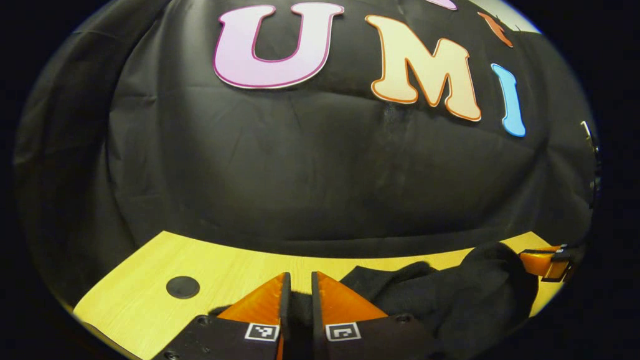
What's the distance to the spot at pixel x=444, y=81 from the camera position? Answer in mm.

337 mm

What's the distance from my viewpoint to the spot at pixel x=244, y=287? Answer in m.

0.206 m

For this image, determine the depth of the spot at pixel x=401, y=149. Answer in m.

0.385 m

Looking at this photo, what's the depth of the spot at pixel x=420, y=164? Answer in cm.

39.7 cm

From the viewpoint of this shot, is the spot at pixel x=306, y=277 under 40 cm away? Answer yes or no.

yes

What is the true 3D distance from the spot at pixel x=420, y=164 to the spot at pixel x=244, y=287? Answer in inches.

16.5 in

